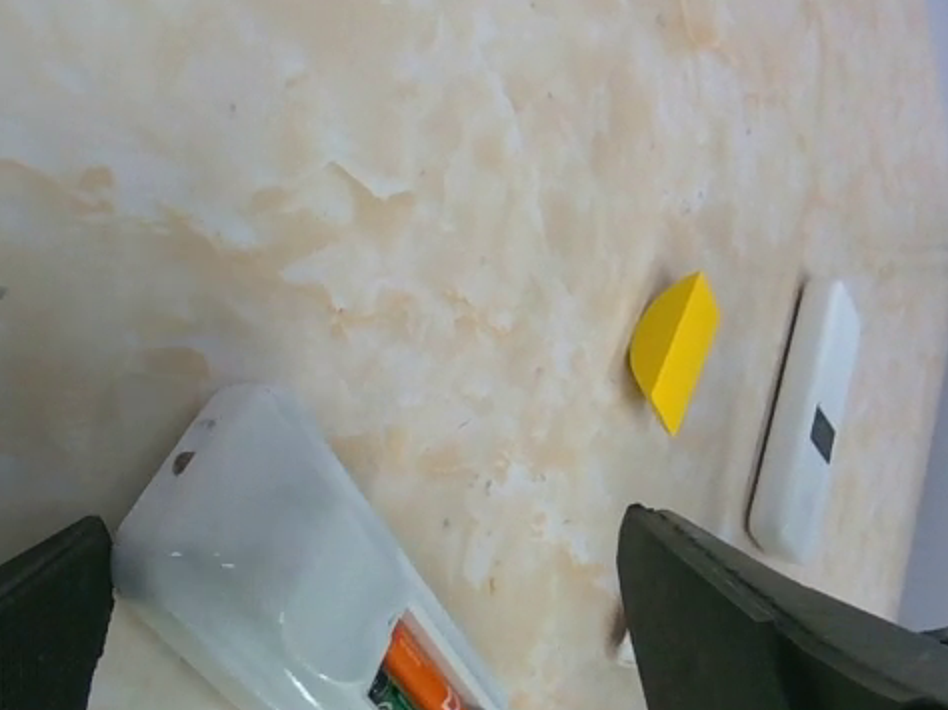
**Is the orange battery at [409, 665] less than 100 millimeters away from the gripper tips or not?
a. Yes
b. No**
a

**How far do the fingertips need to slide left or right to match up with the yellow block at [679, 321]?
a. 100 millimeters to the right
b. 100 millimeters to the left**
a

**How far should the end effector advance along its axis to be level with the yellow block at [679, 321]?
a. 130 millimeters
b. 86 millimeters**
a

